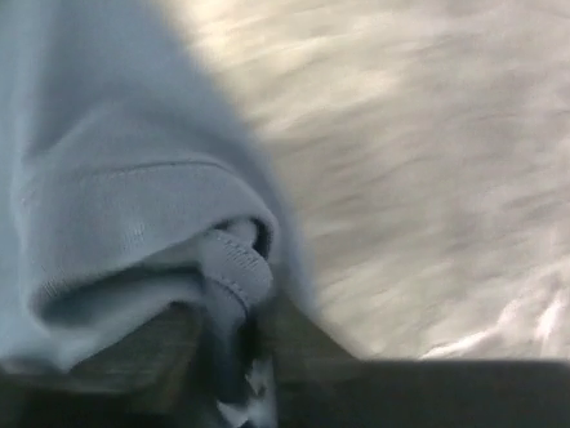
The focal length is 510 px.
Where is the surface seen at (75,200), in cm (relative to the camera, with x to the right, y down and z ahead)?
(-6.4, -0.4, 15.1)

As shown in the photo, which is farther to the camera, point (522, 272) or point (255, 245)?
point (522, 272)

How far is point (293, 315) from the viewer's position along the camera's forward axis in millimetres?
102

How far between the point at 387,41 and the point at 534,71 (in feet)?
0.159

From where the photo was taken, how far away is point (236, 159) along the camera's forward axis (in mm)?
160

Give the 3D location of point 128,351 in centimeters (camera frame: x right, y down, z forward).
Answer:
(-2.6, 2.3, 8.2)

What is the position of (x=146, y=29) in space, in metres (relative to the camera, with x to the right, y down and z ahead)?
(-0.041, -0.055, 0.148)

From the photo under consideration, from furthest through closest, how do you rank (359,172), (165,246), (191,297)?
(359,172)
(165,246)
(191,297)

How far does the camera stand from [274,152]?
164 mm

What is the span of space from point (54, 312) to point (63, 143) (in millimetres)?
52

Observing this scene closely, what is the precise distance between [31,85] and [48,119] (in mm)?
11

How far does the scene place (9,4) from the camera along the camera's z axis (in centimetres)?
14.0

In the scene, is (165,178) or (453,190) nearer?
(165,178)

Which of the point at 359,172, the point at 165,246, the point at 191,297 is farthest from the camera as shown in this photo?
the point at 359,172

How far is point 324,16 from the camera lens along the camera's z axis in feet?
0.501

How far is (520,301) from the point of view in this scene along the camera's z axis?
7.38 inches

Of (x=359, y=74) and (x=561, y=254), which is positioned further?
(x=561, y=254)

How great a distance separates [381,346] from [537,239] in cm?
6.7

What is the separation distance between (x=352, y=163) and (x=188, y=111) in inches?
2.17

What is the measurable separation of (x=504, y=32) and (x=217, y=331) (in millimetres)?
125

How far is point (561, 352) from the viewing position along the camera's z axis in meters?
0.196

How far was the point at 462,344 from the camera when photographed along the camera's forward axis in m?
0.191

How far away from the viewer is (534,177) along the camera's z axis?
174 millimetres
